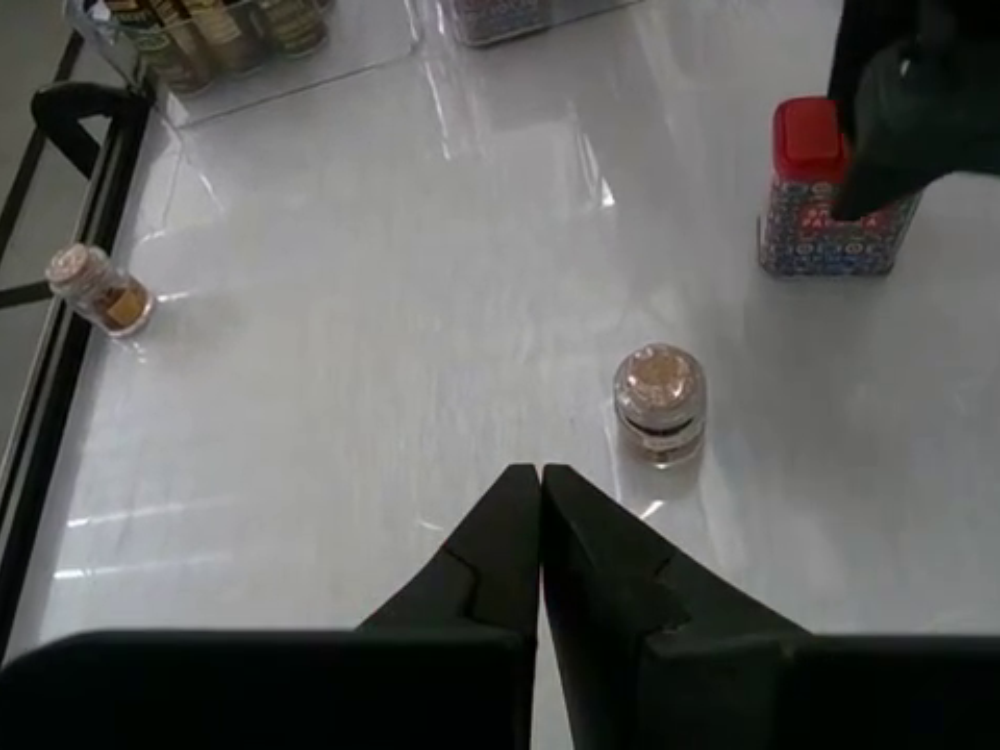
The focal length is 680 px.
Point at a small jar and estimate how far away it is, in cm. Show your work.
Location: (98, 290)
Edge pixels: (79, 314), (116, 269)
Apparent size = √((116 − 79)² + (314 − 269)²) = 58 px
True size ≈ 3.8 cm
Distance = focal length × true size ÷ apparent size = 680 × 3.8 ÷ 58 = 44.6 cm
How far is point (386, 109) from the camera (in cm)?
50.1
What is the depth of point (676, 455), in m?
0.314
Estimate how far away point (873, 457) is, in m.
0.304
